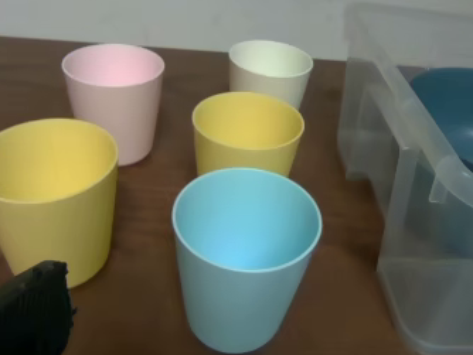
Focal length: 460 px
the blue cup seen at (247, 217) horizontal offset from tool tip - left by 20 mm
L/R offset to the ribbed yellow cup seen at (43, 167) - left by 151 mm
axial distance tip to the blue cup seen at (247, 217) - 151 mm
